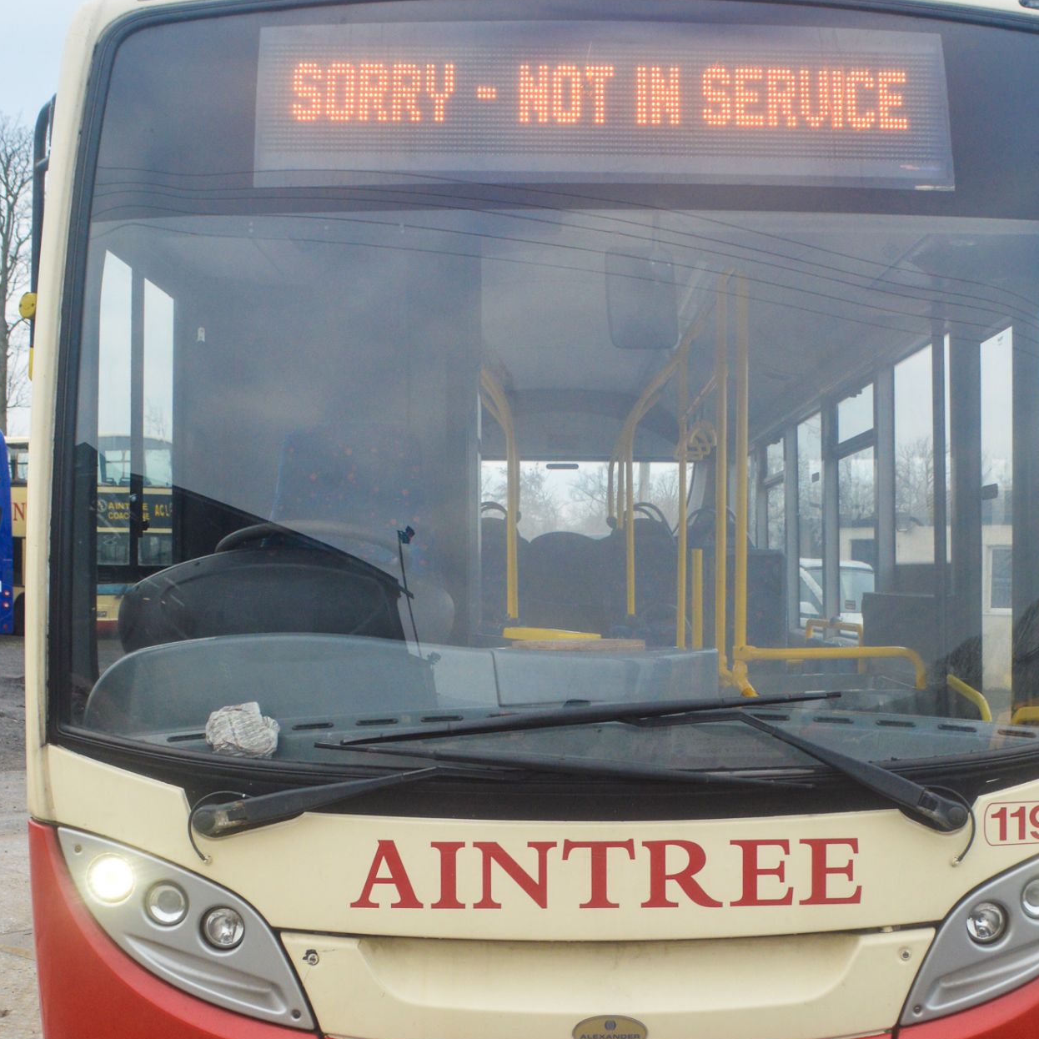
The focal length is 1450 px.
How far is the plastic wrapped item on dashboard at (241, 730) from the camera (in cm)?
264.5
